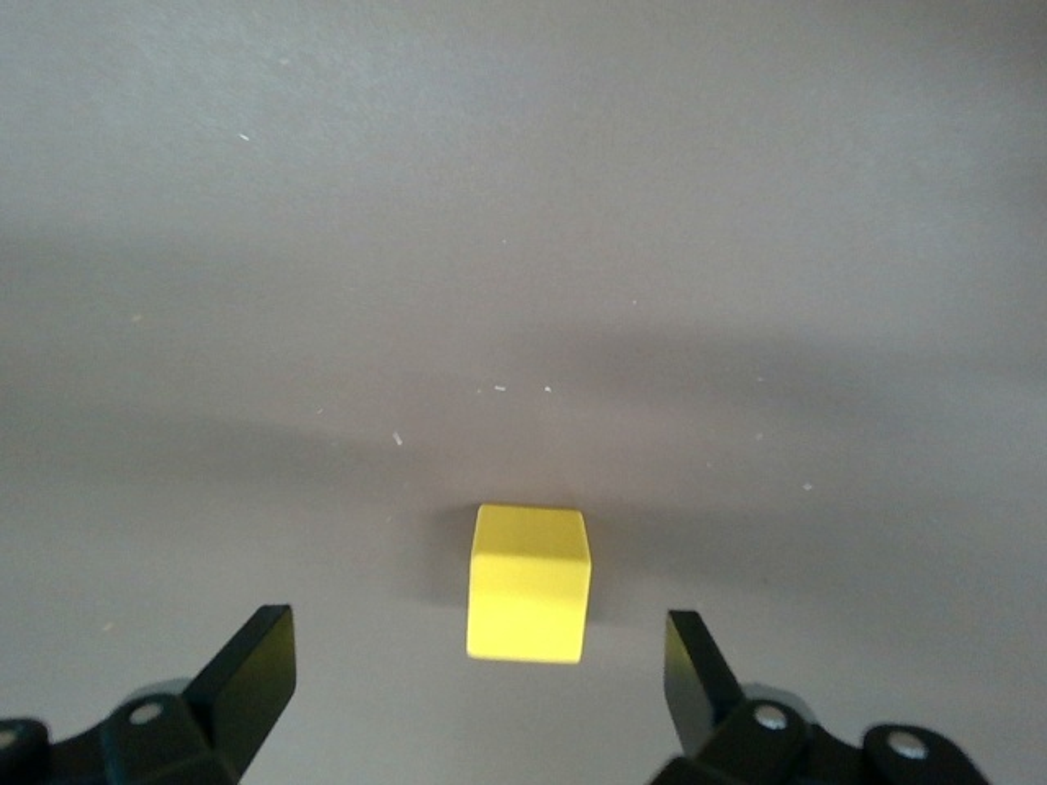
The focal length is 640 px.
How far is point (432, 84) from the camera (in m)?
0.25
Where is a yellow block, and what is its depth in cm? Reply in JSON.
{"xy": [532, 565], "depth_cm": 25.7}
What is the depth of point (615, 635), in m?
0.32
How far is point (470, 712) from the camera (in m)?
0.34
